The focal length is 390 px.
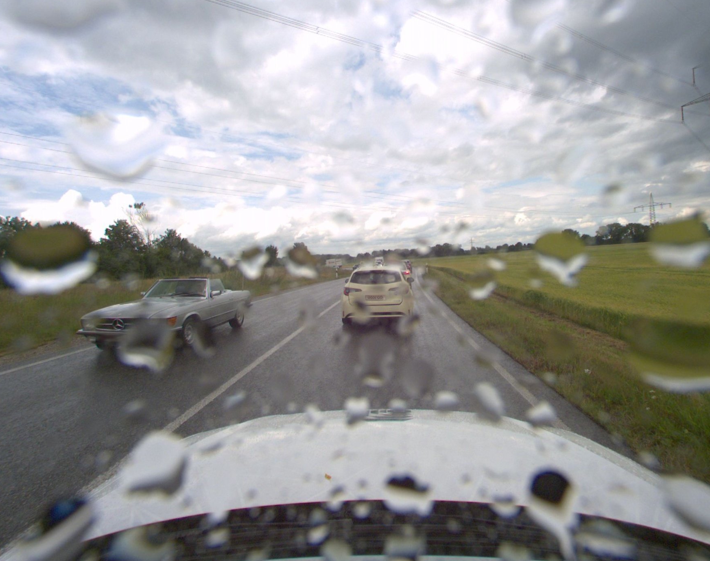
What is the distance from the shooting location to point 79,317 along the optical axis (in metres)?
13.3

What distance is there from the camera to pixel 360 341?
26.3 ft

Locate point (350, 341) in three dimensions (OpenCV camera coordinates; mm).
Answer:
(-71, 1348, 8963)

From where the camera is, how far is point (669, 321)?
8652 millimetres

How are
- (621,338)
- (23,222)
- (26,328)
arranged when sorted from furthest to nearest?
(23,222)
(26,328)
(621,338)

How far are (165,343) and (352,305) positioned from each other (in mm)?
3766

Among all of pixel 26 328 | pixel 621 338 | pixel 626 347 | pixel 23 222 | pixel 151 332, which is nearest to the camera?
pixel 151 332

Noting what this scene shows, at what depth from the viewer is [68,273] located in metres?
65.5

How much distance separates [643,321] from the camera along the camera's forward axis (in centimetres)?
952

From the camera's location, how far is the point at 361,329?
9037 mm

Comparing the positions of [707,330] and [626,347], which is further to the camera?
[626,347]

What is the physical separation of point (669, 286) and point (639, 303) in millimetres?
6872

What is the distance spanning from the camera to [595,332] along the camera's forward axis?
10572 millimetres

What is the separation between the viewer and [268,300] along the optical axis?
17655 millimetres

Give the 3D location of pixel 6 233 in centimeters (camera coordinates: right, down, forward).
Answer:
(-5606, -770, 6636)

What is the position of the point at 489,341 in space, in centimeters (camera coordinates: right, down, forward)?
(253, 111, 732)

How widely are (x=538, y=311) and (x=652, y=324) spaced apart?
6216 mm

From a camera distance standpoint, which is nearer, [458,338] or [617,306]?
[458,338]

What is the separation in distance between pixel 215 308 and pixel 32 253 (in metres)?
73.4

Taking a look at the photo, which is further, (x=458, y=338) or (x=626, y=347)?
(x=626, y=347)

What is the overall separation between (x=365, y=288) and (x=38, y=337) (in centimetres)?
800

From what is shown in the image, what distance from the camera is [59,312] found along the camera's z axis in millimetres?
14322

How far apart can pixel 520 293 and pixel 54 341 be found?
57.2 ft
